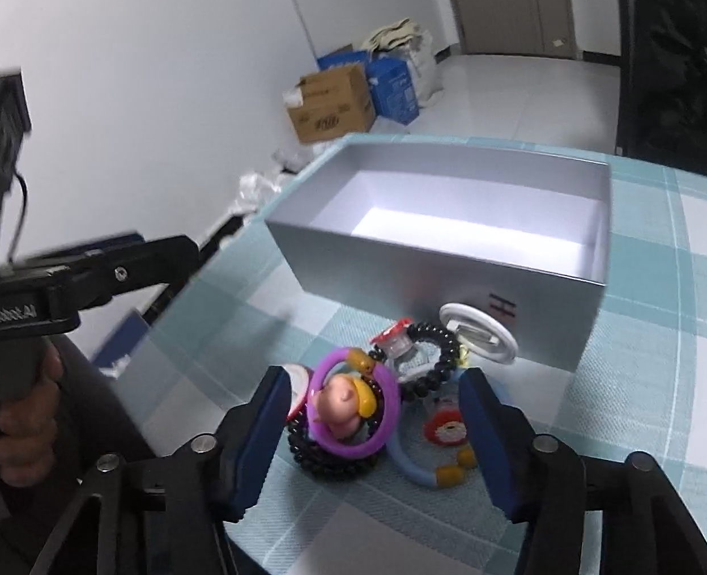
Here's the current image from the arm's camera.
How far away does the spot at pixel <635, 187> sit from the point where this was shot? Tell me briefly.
Estimated at 8.1 inches.
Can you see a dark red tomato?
No.
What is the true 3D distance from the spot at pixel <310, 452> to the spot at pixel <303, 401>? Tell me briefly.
Around 1.1 inches.
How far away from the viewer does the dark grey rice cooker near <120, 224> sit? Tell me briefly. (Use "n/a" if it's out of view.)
n/a
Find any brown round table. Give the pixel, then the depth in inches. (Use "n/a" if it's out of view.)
n/a
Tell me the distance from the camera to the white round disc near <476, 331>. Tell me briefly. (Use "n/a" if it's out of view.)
Roughly 6.0 inches from the viewpoint.
